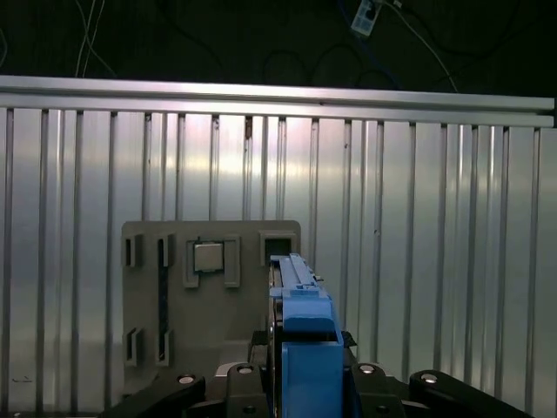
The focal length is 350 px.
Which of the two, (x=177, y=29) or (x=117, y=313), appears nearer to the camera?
(x=117, y=313)

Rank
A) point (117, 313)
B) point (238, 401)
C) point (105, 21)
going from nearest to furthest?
1. point (238, 401)
2. point (117, 313)
3. point (105, 21)

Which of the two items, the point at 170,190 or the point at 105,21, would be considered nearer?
the point at 170,190

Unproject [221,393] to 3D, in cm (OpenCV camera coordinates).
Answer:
(-1.7, 5.5, 10.5)

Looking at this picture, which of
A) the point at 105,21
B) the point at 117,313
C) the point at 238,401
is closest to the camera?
the point at 238,401

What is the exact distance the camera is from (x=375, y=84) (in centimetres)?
124.1

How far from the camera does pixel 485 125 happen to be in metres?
0.424

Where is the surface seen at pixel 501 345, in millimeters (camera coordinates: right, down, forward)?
(281, 164, 426)

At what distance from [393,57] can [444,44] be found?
0.196 meters

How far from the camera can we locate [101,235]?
1.330ft

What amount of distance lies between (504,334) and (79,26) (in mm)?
1508

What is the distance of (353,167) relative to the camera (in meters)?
0.419

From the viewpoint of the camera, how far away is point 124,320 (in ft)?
1.307

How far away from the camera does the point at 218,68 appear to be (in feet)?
4.003

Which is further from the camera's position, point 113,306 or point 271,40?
point 271,40

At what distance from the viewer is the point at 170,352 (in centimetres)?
38.9

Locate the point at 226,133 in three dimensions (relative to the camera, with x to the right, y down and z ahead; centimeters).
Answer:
(-6.0, -9.6, 41.2)

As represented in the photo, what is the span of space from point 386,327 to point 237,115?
0.315m

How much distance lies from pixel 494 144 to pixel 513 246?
12.8 centimetres

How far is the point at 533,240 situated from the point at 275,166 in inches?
13.27

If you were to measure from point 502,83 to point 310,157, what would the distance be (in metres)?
1.230

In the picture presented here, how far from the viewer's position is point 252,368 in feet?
0.365

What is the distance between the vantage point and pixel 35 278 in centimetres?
40.2
